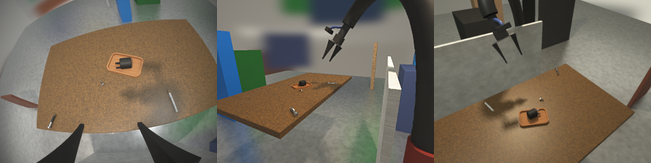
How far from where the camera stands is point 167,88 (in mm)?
349

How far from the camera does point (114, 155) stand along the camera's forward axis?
89.7 cm

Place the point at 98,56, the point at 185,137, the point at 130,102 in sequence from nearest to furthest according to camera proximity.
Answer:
the point at 130,102 → the point at 98,56 → the point at 185,137

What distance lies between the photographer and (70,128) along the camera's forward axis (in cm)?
37.0

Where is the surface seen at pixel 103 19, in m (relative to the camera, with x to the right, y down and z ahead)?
(-0.104, -1.412, 2.021)

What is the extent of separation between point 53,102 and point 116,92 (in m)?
0.297

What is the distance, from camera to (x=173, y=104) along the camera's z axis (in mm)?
314

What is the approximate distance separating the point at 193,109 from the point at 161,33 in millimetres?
399

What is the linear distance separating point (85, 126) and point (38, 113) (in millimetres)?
279

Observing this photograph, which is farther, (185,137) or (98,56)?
(185,137)

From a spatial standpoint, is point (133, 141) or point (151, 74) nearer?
point (151, 74)

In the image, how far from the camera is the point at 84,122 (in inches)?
14.49

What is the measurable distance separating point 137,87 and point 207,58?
422 millimetres

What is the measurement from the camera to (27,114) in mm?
1466

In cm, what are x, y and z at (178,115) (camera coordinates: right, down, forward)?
(25.4, 12.4, 30.0)

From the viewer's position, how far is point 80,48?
1.749 ft

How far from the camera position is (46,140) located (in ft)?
3.959

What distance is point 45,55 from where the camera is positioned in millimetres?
1992

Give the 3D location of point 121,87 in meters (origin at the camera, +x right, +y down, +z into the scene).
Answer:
(0.050, 0.022, 0.394)

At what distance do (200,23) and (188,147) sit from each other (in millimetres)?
2557

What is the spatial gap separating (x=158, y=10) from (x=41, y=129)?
3401 millimetres

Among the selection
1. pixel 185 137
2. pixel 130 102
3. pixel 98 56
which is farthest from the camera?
pixel 185 137
